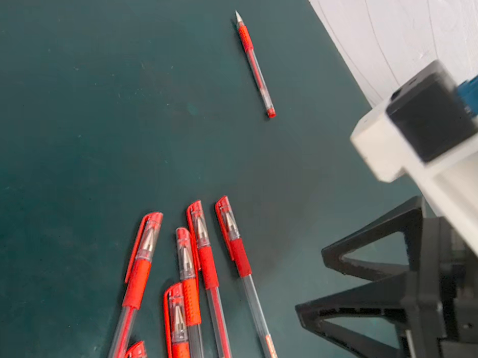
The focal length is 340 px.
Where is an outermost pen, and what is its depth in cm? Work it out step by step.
Location: (241, 27)
Opposite edges: (236, 11), (272, 118)
Size in pixels = sqrt((272 - 236)**2 + (118 - 11)**2) = 113 px
Actual size ~ 13.7 cm
Distance from the camera = focal length * actual size / size in pixels = 340 * 13.7 / 113 = 41.2 cm
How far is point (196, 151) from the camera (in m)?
0.296
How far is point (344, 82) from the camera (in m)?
0.537
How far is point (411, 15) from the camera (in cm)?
54.5
